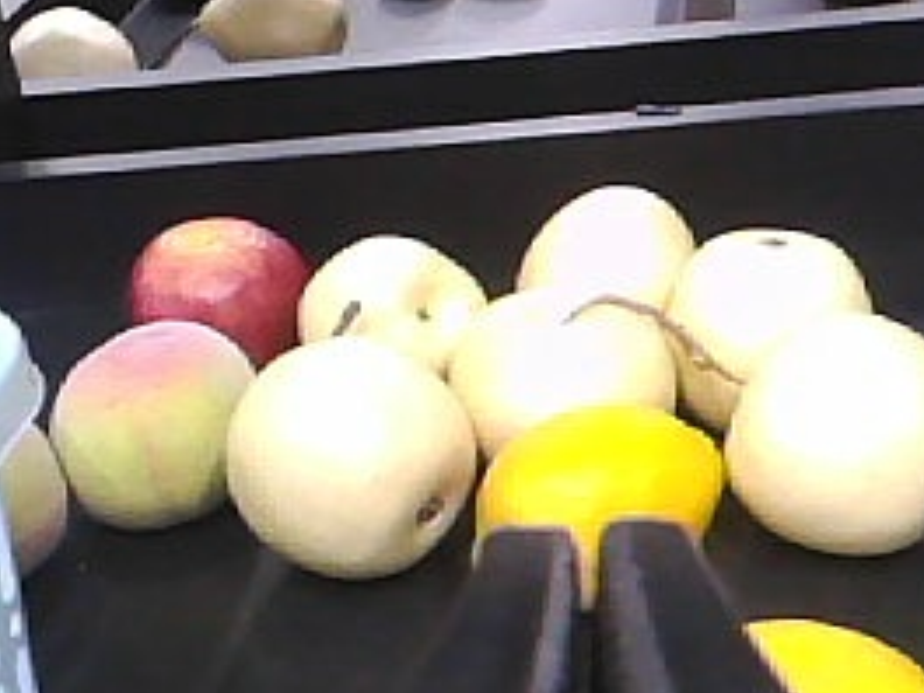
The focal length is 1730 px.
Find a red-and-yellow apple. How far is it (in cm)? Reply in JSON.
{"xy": [141, 411], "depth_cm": 62.6}
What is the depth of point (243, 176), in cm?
80.9
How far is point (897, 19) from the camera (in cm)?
88.2
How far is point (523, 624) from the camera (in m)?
0.099
